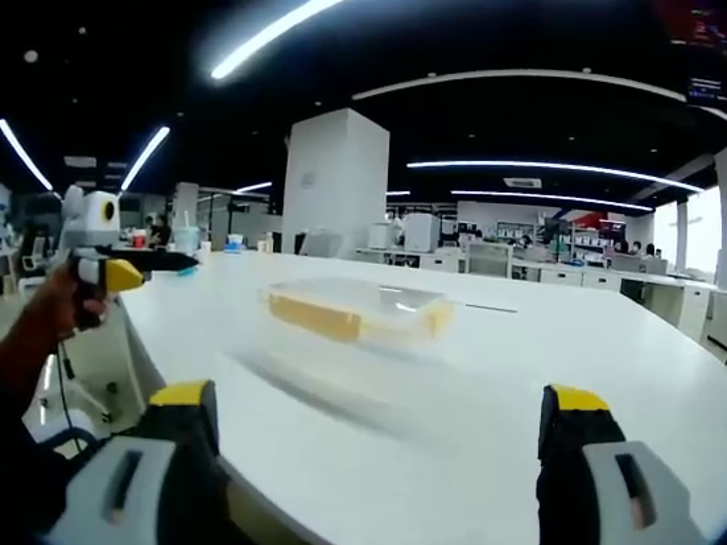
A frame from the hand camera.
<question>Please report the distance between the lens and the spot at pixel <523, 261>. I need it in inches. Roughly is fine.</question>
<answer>96 inches</answer>
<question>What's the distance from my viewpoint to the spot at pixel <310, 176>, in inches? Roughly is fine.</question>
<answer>139 inches</answer>
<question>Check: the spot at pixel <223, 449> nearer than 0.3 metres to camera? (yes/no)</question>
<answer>yes</answer>
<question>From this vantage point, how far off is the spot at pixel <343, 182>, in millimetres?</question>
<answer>3271 millimetres</answer>
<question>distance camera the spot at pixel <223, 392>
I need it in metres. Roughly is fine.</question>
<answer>0.22 metres</answer>
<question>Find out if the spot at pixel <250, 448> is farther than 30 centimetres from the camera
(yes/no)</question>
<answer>no</answer>
